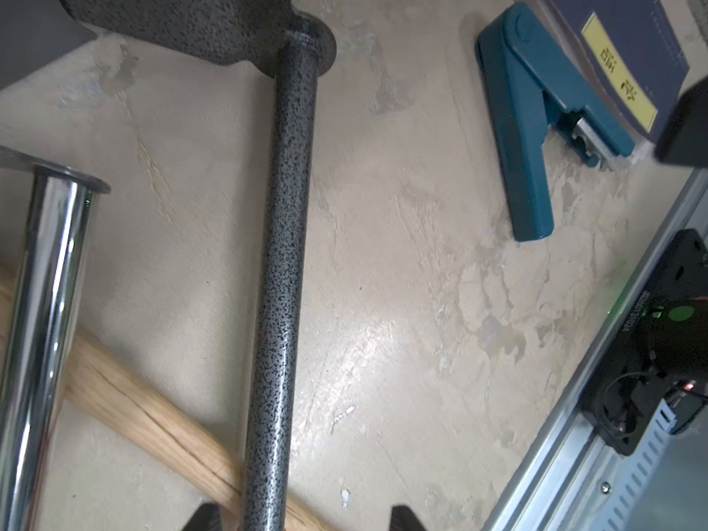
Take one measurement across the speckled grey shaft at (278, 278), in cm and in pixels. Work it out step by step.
Physical size: about 2.1 cm
Endpoints: (261, 277), (301, 280)
Apparent size = sqrt((301 - 261)^2 + (280 - 277)^2) = 40 px
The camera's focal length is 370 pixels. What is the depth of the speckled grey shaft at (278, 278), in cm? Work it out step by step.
Distance = focal length * physical size / apparent size = 370 * 2.1 / 40 = 19.4 cm
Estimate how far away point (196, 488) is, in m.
0.189
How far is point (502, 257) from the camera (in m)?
0.268
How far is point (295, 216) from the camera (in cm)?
18.6
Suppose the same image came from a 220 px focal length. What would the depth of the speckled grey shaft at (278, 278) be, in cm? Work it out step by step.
Distance = focal length * physical size / apparent size = 220 * 2.1 / 40 = 11.6 cm
